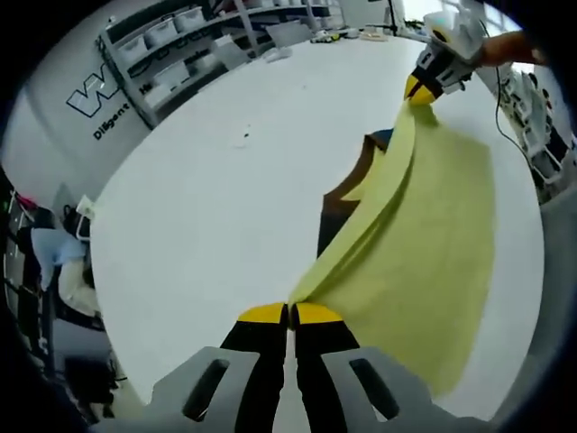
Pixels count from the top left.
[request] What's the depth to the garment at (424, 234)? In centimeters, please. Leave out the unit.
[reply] 14.5
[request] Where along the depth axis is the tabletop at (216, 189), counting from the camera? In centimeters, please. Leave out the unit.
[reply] 27.0
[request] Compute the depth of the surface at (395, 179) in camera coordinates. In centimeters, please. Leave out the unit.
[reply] 18.1
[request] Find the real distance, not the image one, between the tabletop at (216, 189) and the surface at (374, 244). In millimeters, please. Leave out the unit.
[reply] 227
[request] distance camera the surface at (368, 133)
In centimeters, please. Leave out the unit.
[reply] 26.2
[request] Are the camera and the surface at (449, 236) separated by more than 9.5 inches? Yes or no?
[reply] no
